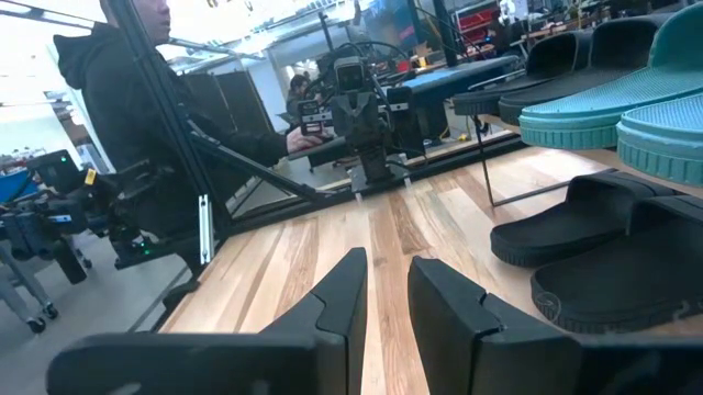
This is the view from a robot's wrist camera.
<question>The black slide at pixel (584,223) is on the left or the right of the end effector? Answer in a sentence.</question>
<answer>The side of the gripper that the black slide at pixel (584,223) is on is the right.</answer>
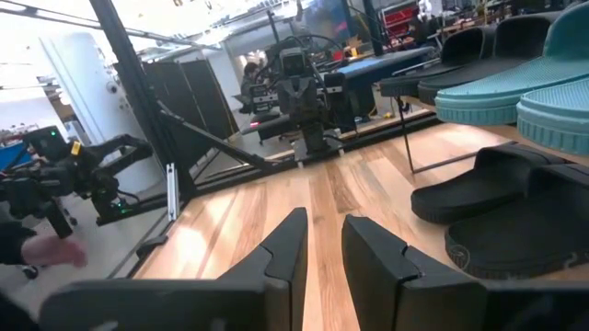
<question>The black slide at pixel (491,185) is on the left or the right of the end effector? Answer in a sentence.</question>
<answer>The side of the gripper that the black slide at pixel (491,185) is on is the right.</answer>
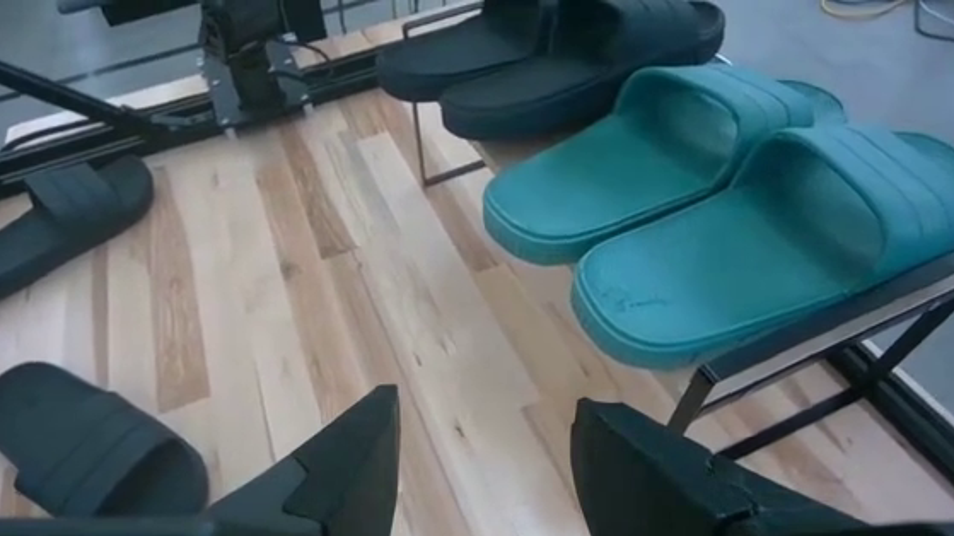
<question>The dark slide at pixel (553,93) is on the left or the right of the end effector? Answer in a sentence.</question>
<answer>The side of the gripper that the dark slide at pixel (553,93) is on is the right.</answer>
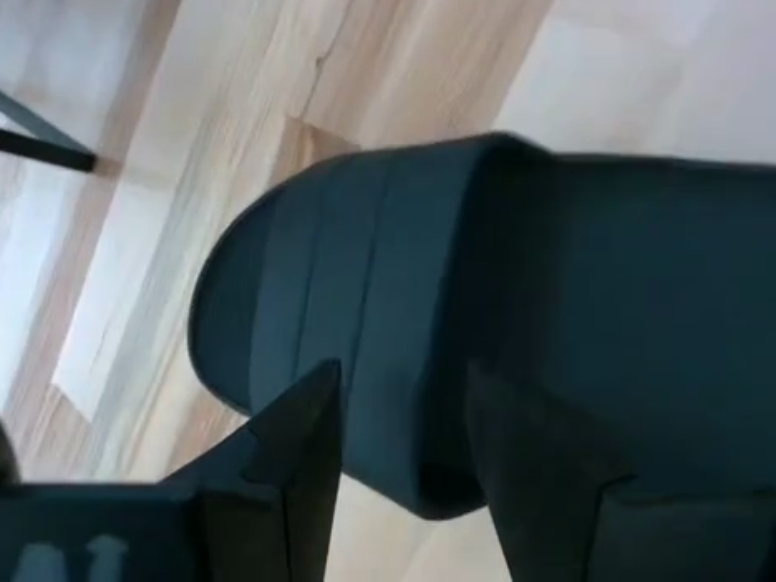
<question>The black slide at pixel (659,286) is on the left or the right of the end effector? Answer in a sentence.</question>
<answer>The side of the gripper that the black slide at pixel (659,286) is on is the right.</answer>
